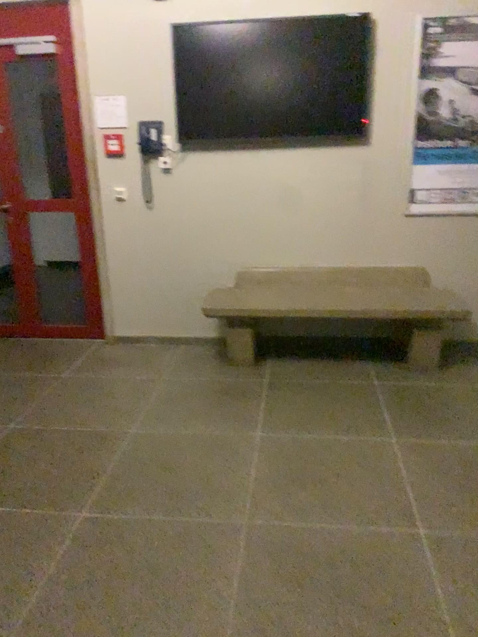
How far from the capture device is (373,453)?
2562mm

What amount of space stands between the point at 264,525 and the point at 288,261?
2127mm

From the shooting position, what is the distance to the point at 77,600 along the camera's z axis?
1787 mm

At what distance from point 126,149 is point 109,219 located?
518 mm

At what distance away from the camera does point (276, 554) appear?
6.38ft

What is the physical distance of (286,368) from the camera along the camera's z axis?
3.59m

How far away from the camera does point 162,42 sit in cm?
347

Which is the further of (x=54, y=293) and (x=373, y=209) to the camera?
(x=54, y=293)

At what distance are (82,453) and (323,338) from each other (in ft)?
6.20

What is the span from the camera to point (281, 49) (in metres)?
3.36

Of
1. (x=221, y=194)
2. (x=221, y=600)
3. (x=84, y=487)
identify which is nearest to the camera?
(x=221, y=600)

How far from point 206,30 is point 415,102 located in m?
1.42

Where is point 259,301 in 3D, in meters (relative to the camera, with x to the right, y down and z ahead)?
(0.14, -0.07, 3.51)

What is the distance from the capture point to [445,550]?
6.37ft

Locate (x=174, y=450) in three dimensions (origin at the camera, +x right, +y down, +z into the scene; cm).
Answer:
(-32, 70, 264)

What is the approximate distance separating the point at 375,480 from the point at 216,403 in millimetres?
1081

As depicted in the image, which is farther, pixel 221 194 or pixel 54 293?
pixel 54 293

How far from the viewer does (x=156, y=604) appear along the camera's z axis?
176 centimetres

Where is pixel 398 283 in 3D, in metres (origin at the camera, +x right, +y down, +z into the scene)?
(1.10, -0.19, 3.63)

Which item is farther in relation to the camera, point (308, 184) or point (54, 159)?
point (54, 159)

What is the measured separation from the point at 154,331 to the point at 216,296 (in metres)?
0.72

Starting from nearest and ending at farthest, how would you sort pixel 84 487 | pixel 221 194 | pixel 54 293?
pixel 84 487 < pixel 221 194 < pixel 54 293

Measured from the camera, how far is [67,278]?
4219 mm
